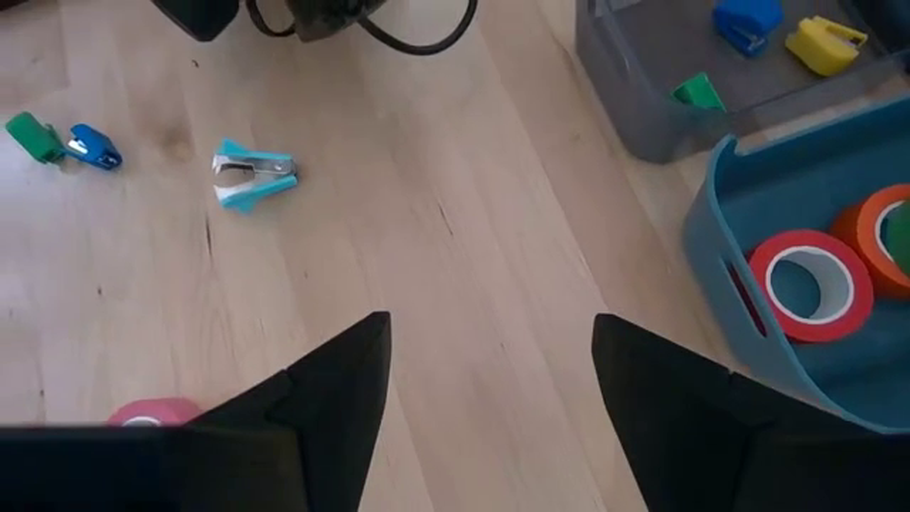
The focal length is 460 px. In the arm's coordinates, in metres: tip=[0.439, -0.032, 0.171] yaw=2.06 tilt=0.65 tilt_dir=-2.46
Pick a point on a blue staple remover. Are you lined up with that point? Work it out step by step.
Blue staple remover: at (747, 29)
Going straight down, the gripper lands at: (513, 367)
Gap right in the image: about 0.158 m
Gap up in the image: about 0.212 m
Image right, in the arm's axes = (cos(yaw), sin(yaw)) = (cos(2.06), sin(2.06)) = (-0.470, 0.883)
Image up, in the arm's axes = (-sin(yaw), cos(yaw)) = (-0.883, -0.470)
Move = gap right * image right + gap up * image up = 0.158 * (-0.470, 0.883) + 0.212 * (-0.883, -0.470) = (-0.261, 0.040) m
Target = tip + move = (0.439, -0.032) + (-0.261, 0.040) = (0.178, 0.008) m
Length of the move = sqrt((-0.261)^2 + 0.040^2) = 0.264 m
Lined up (within 0.02 m)? 0.264 >= 0.02, so no
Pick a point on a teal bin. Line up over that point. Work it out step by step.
Teal bin: at (778, 189)
Going straight down, the gripper lands at: (513, 367)
Gap right in the image: about 0.168 m
Gap up in the image: about 0.107 m
Image right, in the arm's axes = (cos(yaw), sin(yaw)) = (cos(2.06), sin(2.06)) = (-0.470, 0.883)
Image up, in the arm's axes = (-sin(yaw), cos(yaw)) = (-0.883, -0.470)
Move = gap right * image right + gap up * image up = 0.168 * (-0.470, 0.883) + 0.107 * (-0.883, -0.470) = (-0.173, 0.098) m
Target = tip + move = (0.439, -0.032) + (-0.173, 0.098) = (0.266, 0.066) m
Length of the move = sqrt((-0.173)^2 + 0.098^2) = 0.199 m
Lined up before the move (within 0.02 m)? 0.199 >= 0.02, so no
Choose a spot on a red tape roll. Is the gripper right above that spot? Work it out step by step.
Red tape roll: at (806, 248)
Going straight down, the gripper lands at: (513, 367)
Gap right in the image: about 0.164 m
Gap up in the image: about 0.062 m
Image right, in the arm's axes = (cos(yaw), sin(yaw)) = (cos(2.06), sin(2.06)) = (-0.470, 0.883)
Image up, in the arm's axes = (-sin(yaw), cos(yaw)) = (-0.883, -0.470)
Move = gap right * image right + gap up * image up = 0.164 * (-0.470, 0.883) + 0.062 * (-0.883, -0.470) = (-0.132, 0.116) m
Target = tip + move = (0.439, -0.032) + (-0.132, 0.116) = (0.307, 0.084) m
Length of the move = sqrt((-0.132)^2 + 0.116^2) = 0.176 m
Lined up (within 0.02 m)? 0.176 >= 0.02, so no
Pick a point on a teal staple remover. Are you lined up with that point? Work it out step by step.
Teal staple remover: at (270, 165)
Going straight down, the gripper lands at: (513, 367)
Gap right in the image: about -0.164 m
Gap up in the image: about 0.137 m
Image right, in the arm's axes = (cos(yaw), sin(yaw)) = (cos(2.06), sin(2.06)) = (-0.470, 0.883)
Image up, in the arm's axes = (-sin(yaw), cos(yaw)) = (-0.883, -0.470)
Move = gap right * image right + gap up * image up = -0.164 * (-0.470, 0.883) + 0.137 * (-0.883, -0.470) = (-0.044, -0.209) m
Target = tip + move = (0.439, -0.032) + (-0.044, -0.209) = (0.395, -0.241) m
Length of the move = sqrt((-0.044)^2 + (-0.209)^2) = 0.214 m
Lined up (within 0.02 m)? 0.214 >= 0.02, so no
